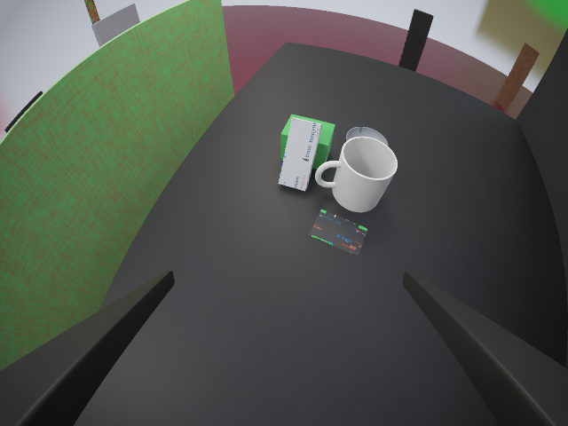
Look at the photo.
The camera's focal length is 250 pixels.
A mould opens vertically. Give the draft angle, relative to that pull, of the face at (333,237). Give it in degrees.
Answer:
90
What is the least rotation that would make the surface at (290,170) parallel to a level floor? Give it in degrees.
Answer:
54
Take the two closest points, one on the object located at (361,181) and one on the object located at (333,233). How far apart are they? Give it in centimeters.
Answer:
2.0
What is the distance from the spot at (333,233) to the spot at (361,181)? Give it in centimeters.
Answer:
9.8
